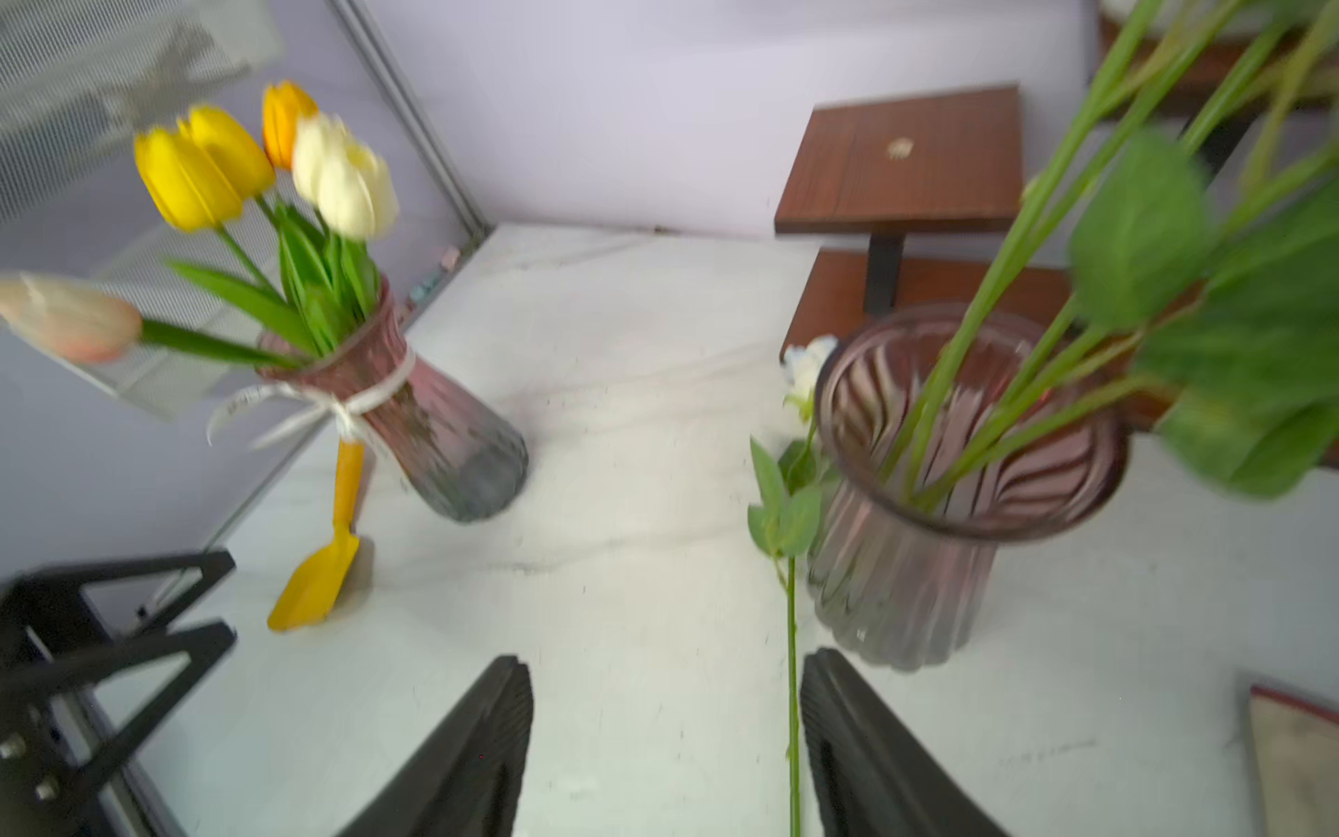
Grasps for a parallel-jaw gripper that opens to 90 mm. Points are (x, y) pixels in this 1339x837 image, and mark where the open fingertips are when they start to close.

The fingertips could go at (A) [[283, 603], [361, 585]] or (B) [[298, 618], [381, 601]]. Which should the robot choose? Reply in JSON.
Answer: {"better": "A", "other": "finger_hits_object"}

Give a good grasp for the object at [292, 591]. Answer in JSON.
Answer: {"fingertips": [[273, 633], [357, 610]]}

